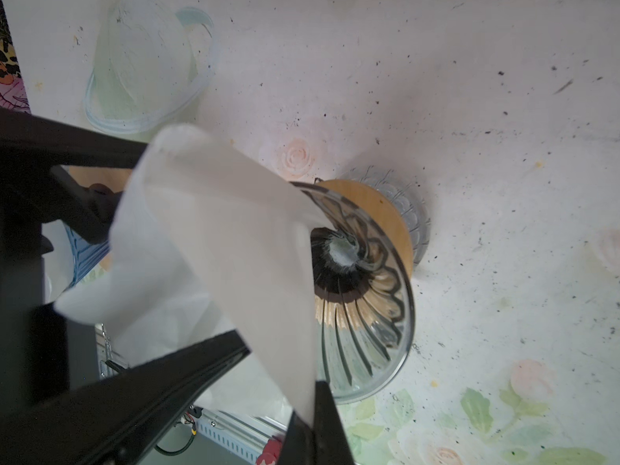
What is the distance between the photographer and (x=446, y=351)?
0.893ft

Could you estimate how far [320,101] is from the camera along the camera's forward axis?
0.884ft

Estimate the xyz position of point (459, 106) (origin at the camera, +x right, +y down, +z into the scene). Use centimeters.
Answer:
(12.4, -9.7, 22.1)

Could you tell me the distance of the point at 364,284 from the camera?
0.17 metres

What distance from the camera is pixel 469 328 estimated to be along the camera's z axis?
0.846 ft

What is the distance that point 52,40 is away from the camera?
41.7cm

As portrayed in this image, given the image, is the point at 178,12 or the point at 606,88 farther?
the point at 178,12

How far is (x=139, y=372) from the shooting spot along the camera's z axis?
7.1cm

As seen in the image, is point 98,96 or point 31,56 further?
point 31,56

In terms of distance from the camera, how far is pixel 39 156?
0.320ft

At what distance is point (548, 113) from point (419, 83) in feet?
0.32

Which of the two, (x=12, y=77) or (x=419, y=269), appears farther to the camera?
(x=12, y=77)

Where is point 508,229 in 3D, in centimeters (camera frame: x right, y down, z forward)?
(17.1, -0.1, 22.6)

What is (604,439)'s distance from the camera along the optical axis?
23.0 cm

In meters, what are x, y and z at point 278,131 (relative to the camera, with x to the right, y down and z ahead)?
(-0.035, -0.102, 0.296)

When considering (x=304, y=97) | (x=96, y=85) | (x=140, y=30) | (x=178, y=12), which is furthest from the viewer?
(x=96, y=85)

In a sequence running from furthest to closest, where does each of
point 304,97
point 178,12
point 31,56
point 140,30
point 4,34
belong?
1. point 4,34
2. point 31,56
3. point 140,30
4. point 178,12
5. point 304,97

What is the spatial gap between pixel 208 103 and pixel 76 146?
25.3 centimetres

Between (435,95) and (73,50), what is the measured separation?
502 mm

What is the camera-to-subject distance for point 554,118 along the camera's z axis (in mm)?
198

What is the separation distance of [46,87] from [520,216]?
68.3cm

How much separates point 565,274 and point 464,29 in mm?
202

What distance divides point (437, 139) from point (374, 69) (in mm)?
80
